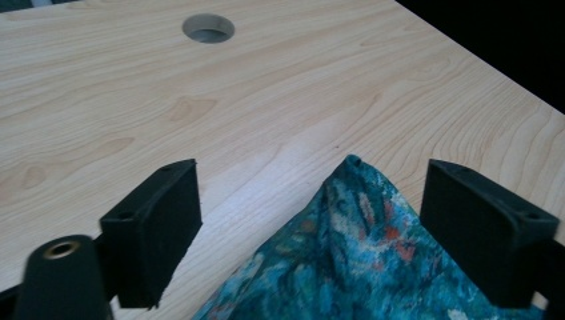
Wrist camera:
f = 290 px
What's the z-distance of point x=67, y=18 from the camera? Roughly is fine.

0.26 m from the camera.

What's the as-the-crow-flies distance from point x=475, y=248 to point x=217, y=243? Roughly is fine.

I get 0.13 m.

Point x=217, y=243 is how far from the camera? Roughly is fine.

Close to 0.17 m.

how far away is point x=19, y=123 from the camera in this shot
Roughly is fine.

I'd estimate 0.19 m.

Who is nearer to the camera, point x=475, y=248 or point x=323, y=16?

Point x=475, y=248.

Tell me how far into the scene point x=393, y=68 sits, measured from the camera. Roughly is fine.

I'd estimate 0.29 m.

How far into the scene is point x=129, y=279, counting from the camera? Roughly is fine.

Maybe 0.06 m.

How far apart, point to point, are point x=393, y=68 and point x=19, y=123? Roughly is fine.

Around 0.31 m.

